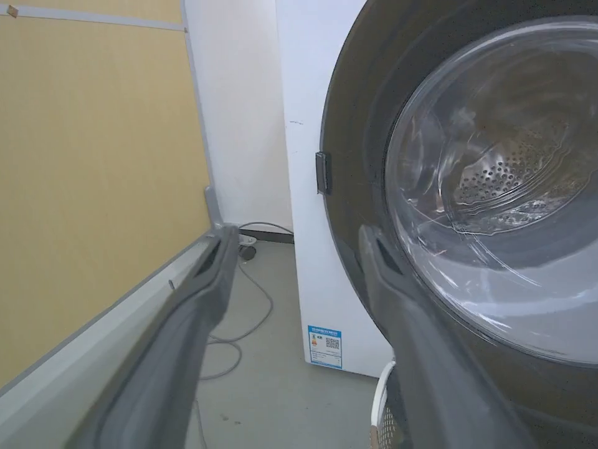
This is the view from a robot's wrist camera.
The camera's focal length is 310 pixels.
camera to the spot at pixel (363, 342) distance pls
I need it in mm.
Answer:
587mm.
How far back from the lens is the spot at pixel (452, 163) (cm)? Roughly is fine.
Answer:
I'd say 43cm.
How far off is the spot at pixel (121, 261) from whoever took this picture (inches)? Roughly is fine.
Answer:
34in, roughly.
